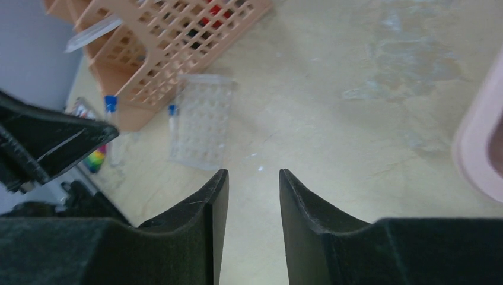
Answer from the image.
Which way, and how far, should the hand shift sideways to be centered on the blue cap at pixel (110, 99)?

Left 16.0 cm.

How much further along its pointing direction must the tool tip go to reach the level of the blue cap at pixel (110, 99)?

~13.7 cm.

